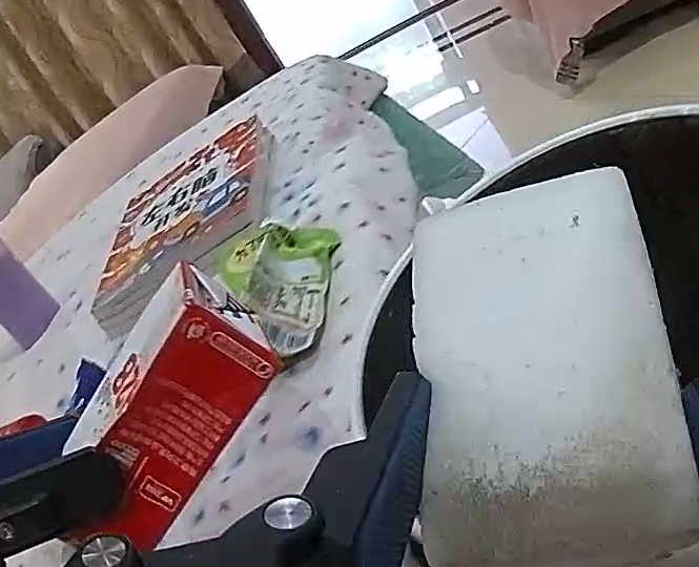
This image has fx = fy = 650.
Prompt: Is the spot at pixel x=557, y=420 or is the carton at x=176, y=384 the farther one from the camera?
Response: the carton at x=176, y=384

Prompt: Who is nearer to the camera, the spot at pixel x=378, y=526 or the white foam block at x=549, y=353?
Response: the spot at pixel x=378, y=526

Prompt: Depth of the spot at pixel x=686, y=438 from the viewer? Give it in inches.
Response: 3.5 in

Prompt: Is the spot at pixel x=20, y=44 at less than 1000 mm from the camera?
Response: no

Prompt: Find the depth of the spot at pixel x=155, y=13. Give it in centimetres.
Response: 217.7 cm

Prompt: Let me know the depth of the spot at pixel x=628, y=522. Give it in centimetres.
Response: 8.8 cm

